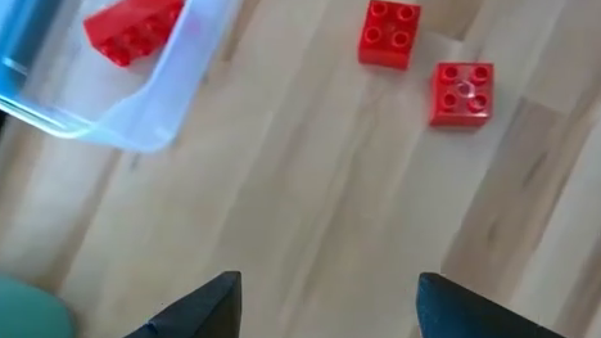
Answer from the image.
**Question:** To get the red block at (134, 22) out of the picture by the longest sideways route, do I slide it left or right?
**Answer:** right

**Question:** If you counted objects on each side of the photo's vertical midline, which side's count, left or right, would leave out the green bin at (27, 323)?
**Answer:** right

